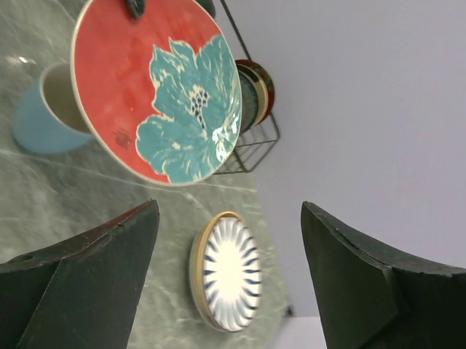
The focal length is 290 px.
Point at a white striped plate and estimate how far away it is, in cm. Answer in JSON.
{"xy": [229, 280], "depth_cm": 52.5}
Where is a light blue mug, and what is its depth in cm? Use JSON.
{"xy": [36, 116], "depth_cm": 28.2}
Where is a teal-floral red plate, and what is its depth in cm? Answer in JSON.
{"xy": [156, 91], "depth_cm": 30.4}
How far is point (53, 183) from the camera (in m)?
0.352
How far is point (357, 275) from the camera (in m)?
0.079
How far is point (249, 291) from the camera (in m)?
0.571
